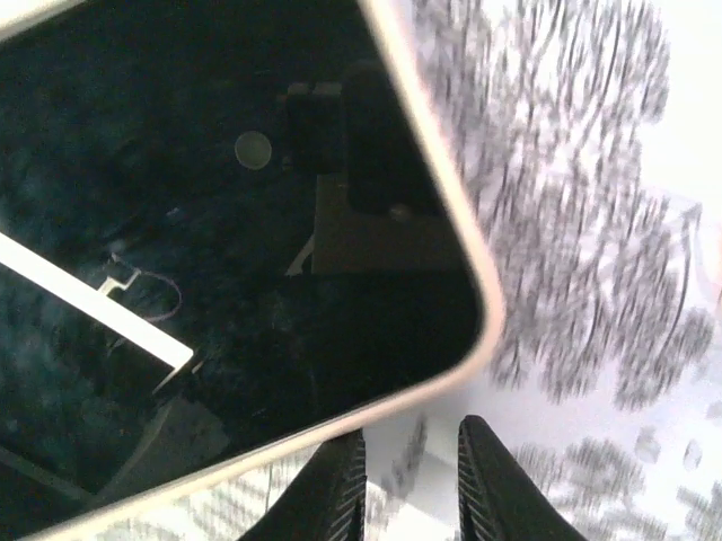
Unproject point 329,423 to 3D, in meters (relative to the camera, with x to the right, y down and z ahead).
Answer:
(-0.005, 0.027, 0.086)

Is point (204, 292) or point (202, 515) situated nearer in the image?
point (204, 292)

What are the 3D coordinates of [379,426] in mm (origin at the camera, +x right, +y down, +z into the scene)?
(4, 31, 95)

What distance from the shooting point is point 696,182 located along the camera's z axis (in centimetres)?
7.9

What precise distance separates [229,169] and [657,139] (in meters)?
0.072

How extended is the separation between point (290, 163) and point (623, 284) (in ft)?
0.207

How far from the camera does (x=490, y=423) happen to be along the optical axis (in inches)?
3.70

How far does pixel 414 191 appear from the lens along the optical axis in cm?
8.1

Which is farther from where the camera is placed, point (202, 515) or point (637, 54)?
point (202, 515)

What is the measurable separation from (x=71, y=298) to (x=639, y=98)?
102mm

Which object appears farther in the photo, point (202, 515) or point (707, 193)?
point (202, 515)

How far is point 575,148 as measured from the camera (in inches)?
3.12

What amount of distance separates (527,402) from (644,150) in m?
0.051

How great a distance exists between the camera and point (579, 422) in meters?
0.093

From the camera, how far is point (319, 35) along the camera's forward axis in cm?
7.7

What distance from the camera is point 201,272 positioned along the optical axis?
7.9 cm

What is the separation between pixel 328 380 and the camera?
84 mm
